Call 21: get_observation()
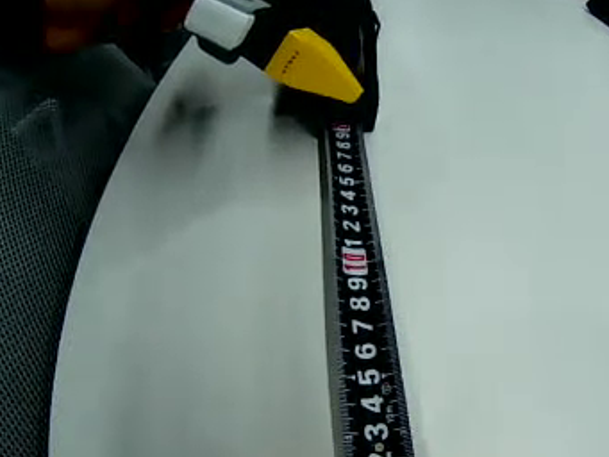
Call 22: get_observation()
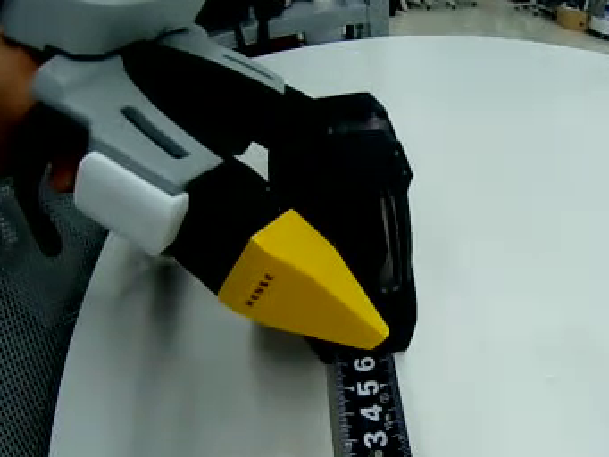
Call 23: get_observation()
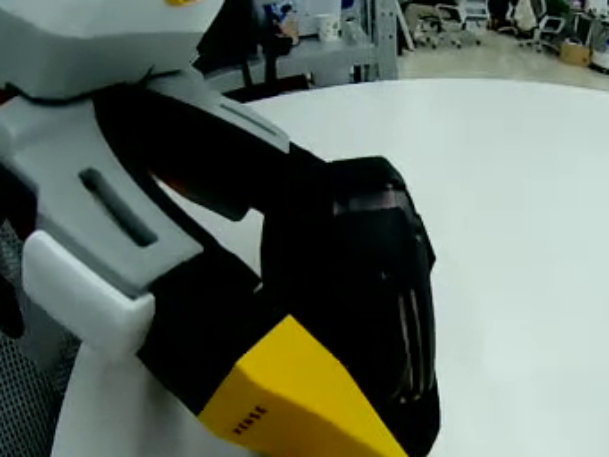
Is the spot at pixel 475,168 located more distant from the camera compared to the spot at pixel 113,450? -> yep
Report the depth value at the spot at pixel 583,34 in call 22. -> ~303.4 cm
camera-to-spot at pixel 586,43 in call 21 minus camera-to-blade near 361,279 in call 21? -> ~15.9 cm
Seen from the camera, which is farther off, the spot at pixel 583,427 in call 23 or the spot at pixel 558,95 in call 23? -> the spot at pixel 558,95 in call 23
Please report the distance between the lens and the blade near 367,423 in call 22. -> ~11.1 cm
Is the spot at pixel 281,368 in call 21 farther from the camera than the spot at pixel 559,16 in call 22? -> nope
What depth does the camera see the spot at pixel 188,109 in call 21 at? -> ~28.7 cm
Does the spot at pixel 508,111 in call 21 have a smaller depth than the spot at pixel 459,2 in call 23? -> yep
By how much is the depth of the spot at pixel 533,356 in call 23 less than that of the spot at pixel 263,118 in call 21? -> 12.2 cm
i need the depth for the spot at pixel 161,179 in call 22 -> ~9.9 cm
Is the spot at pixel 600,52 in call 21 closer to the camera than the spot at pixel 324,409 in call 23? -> nope
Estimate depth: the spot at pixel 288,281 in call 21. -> ~16.8 cm
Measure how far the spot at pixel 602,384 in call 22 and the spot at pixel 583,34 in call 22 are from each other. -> ~473.5 cm
